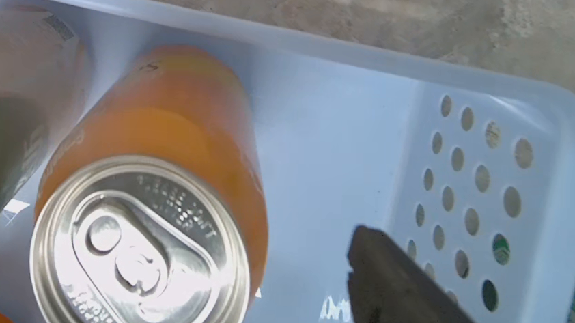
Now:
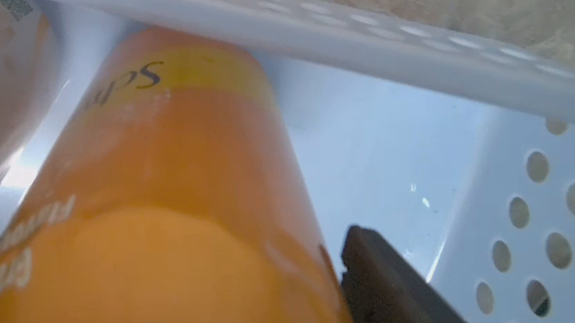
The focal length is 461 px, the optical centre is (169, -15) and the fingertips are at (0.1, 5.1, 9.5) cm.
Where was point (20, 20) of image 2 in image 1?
[66, 40]
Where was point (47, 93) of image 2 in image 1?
[83, 91]
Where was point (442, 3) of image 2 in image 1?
[368, 28]
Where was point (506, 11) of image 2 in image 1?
[415, 33]
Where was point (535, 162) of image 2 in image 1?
[435, 139]
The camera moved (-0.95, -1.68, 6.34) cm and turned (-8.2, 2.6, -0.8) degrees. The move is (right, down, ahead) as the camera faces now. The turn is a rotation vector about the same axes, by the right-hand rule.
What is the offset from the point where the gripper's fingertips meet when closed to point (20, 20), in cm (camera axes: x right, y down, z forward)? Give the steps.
In image 1: (66, 40)
Lens distortion: small
With the camera's turn undone = (66, 40) rotated by (8.2, -2.6, 0.8) degrees = (44, -28)
Shift in y = -28 - 20 = -48 px
Pixels from centre = -28 - (-15) = -13 px
Depth = (focal length × move down - pixels from centre × move ahead) / shift = (461 × (-1.68) - (-13) × 6.34) / (-48) = (-774.48 - (-82.42)) / (-48) = -692.06 / (-48) = 14.4 cm
Right of the camera = (x - centre x) × depth / focal length = (20 - 169) × 14.4 / 461 = -4.7 cm
Down from the camera = (y - centre y) × depth / focal length = (20 - (-15)) × 14.4 / 461 = 1.1 cm
From the fingertips = (right, down, depth) - fingertips = (-4.7, 1.1, 14.4) - (0.1, 5.1, 9.5) = (-4.8, -4.0, 4.9) cm
If I closed now, would that point be between the fingertips? no
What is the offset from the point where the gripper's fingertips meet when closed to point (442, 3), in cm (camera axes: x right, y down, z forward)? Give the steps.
In image 1: (368, 28)
Lens distortion: small
With the camera's turn undone = (368, 28) rotated by (8.2, -2.6, 0.8) degrees = (343, -36)
Shift in x = 343 - 442 = -99 px
Pixels from centre = 343 - 169 = 174 px
Depth = (focal length × move right - pixels from centre × move ahead) / shift = (461 × (-0.95) - 174 × 6.34) / (-99) = (-437.95 - 1103.16) / (-99) = -1541.11 / (-99) = 15.6 cm
Right of the camera = (x - centre x) × depth / focal length = (442 - 169) × 15.6 / 461 = 9.2 cm
Down from the camera = (y - centre y) × depth / focal length = (3 - (-15)) × 15.6 / 461 = 0.6 cm
From the fingertips = (right, down, depth) - fingertips = (9.2, 0.6, 15.6) - (0.1, 5.1, 9.5) = (9.1, -4.5, 6.1) cm
If I closed now, would that point be between the fingertips? no
